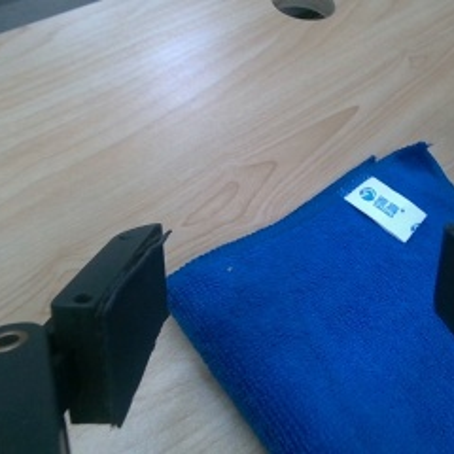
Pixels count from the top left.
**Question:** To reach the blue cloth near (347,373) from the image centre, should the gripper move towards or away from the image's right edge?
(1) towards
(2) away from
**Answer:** (1) towards

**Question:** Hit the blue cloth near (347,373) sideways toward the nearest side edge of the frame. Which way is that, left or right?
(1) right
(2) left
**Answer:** (1) right

